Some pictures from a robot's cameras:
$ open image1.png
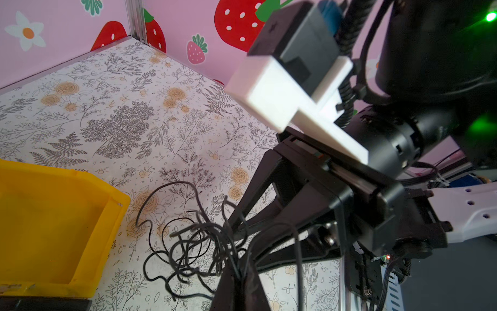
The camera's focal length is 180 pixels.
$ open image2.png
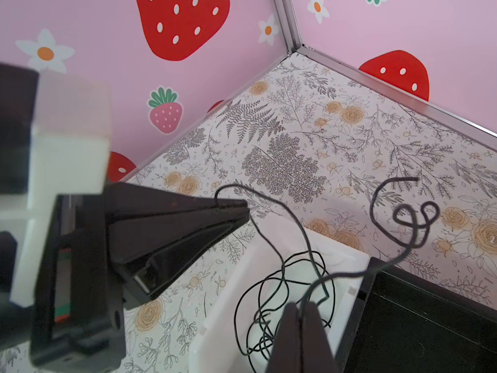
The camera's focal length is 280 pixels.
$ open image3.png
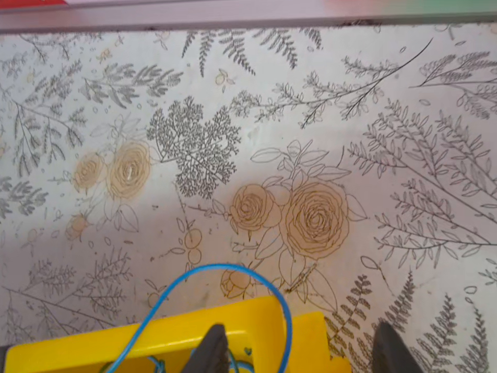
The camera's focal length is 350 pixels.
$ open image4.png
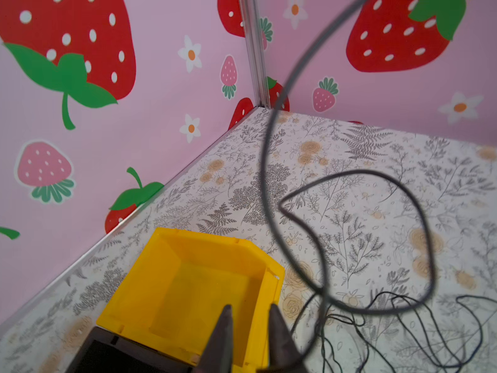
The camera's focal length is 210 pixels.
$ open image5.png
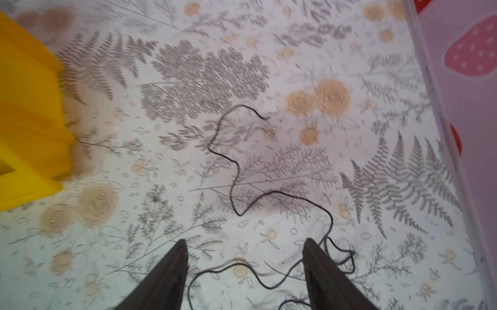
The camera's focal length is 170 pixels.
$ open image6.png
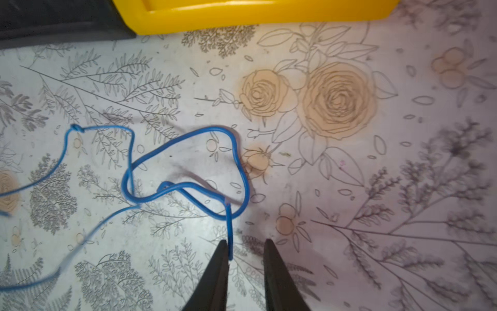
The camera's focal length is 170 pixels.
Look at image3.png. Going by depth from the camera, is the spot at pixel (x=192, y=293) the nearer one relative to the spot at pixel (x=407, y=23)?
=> Nope.
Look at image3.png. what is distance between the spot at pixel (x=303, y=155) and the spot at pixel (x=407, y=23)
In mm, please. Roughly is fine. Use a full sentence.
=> The real-world distance between the spot at pixel (x=303, y=155) and the spot at pixel (x=407, y=23) is approximately 97 mm.
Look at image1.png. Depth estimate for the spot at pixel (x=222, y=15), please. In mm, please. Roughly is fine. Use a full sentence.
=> The spot at pixel (x=222, y=15) sits 487 mm from the camera.
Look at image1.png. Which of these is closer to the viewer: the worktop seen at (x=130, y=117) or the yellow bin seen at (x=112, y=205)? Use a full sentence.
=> In the depth comparison of the worktop seen at (x=130, y=117) and the yellow bin seen at (x=112, y=205), the closer one is the yellow bin.
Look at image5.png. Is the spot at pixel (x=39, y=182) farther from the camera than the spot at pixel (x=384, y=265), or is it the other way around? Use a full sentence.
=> Of the spot at pixel (x=39, y=182) and the spot at pixel (x=384, y=265), the more distant from the viewpoint is the spot at pixel (x=384, y=265).
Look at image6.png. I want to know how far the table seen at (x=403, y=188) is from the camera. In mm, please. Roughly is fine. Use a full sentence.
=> Seen from the camera, the table seen at (x=403, y=188) lies at a depth of 88 mm.
